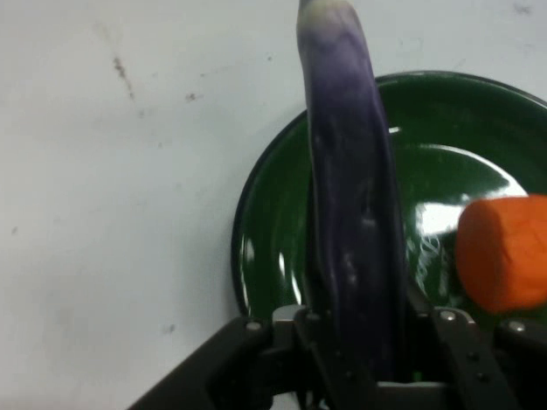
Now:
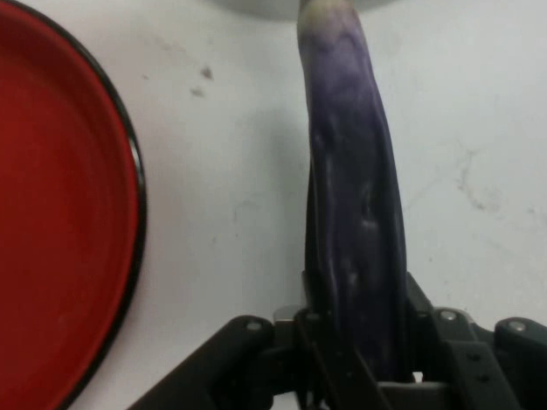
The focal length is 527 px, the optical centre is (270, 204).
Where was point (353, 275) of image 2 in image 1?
moved
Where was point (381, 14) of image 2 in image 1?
out of view
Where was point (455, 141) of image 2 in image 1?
out of view
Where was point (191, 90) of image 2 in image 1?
out of view
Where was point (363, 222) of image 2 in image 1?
moved
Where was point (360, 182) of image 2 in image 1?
moved
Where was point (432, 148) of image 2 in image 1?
out of view
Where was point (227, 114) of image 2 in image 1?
out of view
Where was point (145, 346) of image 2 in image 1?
out of view
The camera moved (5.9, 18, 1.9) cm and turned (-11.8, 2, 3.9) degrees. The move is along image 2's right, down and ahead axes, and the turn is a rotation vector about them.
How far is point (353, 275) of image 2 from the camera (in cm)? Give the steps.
In image 1: it moved, so can't triangulate
Depth by eye ≈ 15.3 cm
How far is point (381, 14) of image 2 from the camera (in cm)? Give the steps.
In image 1: out of view, so can't triangulate
Depth by eye ≈ 27.0 cm
